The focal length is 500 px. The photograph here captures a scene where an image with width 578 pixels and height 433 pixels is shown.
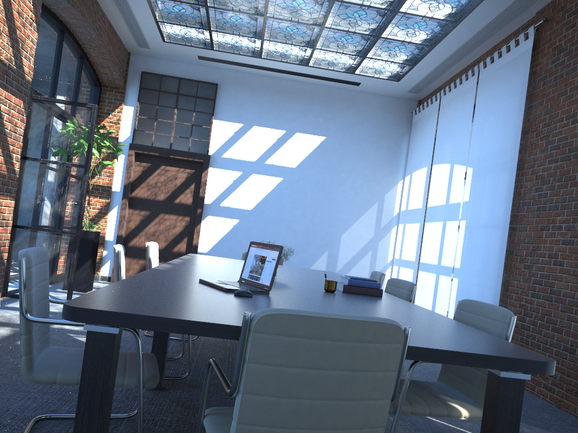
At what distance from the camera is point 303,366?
1.50 metres

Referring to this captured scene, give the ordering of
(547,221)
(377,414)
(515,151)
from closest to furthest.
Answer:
(377,414), (547,221), (515,151)

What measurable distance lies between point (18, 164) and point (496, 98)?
5402 millimetres

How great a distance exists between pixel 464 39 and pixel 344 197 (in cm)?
346

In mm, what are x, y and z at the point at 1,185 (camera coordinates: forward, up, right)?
(4748, 487, -2725)

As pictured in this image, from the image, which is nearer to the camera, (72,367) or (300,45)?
(72,367)

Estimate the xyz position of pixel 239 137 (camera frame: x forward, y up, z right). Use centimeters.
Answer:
(891, 176, -88)

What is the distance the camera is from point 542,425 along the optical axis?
3.76m

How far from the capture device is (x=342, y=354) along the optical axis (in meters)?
1.53

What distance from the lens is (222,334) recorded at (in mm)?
1713

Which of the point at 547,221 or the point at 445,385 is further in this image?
the point at 547,221

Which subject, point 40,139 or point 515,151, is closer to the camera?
point 515,151

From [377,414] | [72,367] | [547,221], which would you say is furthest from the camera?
[547,221]

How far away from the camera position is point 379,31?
259 inches

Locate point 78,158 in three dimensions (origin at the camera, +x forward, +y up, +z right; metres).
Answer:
(6.12, 0.95, -2.57)

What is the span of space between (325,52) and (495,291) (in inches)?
170

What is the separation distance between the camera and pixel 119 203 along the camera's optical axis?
28.6ft

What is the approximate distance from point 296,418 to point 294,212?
7555 millimetres

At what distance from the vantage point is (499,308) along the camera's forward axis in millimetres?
2686

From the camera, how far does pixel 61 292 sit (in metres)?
6.11

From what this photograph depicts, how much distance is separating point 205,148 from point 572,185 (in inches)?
236

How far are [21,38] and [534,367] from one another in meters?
5.08

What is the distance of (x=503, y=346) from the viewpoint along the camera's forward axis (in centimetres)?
206
